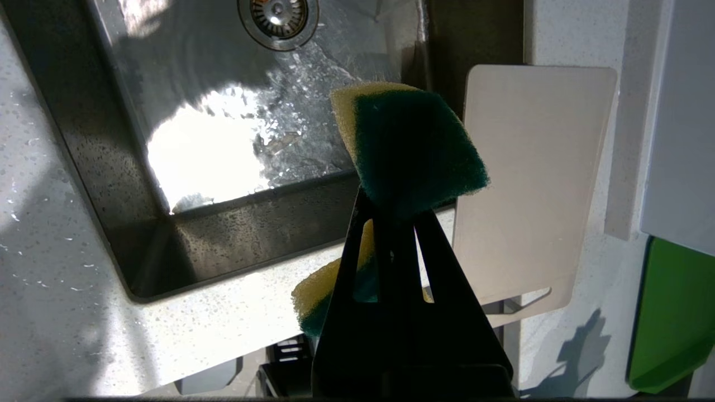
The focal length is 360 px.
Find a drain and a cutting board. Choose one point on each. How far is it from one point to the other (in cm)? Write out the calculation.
Drain: pixel (279, 21), depth: about 52.7 cm
Cutting board: pixel (537, 108), depth: about 45.3 cm
Gap across the image: about 37.2 cm
Depth gap = 52.7 - 45.3 = 7.4 cm
Straight-line distance = sqrt(gap across the image^2 + depth gap^2) = sqrt(37.2^2 + 7.4^2) = 37.9 cm
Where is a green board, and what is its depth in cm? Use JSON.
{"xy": [673, 339], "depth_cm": 79.0}
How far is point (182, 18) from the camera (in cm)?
49.0
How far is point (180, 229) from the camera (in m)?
0.515
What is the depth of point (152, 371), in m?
0.380
